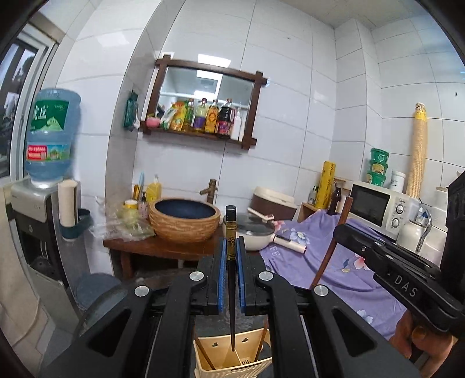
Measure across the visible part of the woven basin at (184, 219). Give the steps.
Real size ≈ 35.7 cm
Edge pixels: (148, 219), (219, 222)
Size in pixels = sqrt((219 - 148)^2 + (222 - 219)^2) = 71 px
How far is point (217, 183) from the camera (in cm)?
120.5
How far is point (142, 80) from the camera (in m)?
0.80
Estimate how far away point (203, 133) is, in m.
1.03
